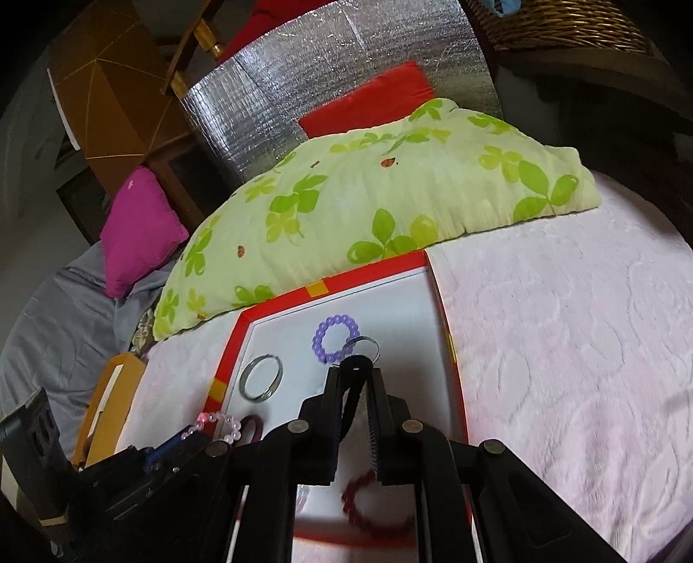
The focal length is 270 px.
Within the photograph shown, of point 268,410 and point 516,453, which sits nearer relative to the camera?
point 516,453

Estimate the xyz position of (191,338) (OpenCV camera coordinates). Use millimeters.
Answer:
(-321, 66, 464)

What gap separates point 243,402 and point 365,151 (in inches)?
15.38

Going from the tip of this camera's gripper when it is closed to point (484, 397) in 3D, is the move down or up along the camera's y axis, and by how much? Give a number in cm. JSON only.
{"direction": "down", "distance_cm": 3.4}

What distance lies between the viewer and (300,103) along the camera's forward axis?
0.660 metres

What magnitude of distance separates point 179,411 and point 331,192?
0.388m

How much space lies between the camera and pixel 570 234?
0.234 metres

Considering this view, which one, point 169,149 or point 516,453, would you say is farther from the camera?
point 169,149

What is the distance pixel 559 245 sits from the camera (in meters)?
0.234

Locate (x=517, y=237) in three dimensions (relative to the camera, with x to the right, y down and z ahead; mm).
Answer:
(202, -82, 270)

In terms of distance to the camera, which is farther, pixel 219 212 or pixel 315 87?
pixel 315 87

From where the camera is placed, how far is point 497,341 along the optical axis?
203 millimetres

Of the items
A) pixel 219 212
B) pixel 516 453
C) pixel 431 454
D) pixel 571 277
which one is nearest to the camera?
pixel 431 454

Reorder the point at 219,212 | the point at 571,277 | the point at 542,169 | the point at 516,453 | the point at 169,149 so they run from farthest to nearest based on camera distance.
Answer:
the point at 169,149
the point at 219,212
the point at 542,169
the point at 571,277
the point at 516,453

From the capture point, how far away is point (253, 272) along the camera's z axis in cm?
37.9

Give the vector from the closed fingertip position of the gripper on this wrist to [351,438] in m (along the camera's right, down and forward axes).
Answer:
(-0.001, 0.071, 0.068)

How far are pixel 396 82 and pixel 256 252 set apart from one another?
2.063 feet

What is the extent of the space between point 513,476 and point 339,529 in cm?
15.9

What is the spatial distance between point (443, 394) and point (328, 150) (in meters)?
0.479

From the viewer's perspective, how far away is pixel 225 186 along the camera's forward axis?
0.912 meters

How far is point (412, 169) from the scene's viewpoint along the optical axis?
11.17 inches

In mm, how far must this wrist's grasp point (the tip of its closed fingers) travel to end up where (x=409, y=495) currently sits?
104

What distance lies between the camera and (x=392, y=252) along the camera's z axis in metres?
0.329

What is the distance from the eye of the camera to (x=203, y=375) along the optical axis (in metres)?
0.353

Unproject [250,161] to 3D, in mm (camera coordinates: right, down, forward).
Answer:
(-372, -533, 832)

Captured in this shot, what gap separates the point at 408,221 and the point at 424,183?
5.2 centimetres

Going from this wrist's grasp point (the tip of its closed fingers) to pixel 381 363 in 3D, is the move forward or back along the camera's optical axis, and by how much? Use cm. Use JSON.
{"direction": "forward", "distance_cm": 10.5}
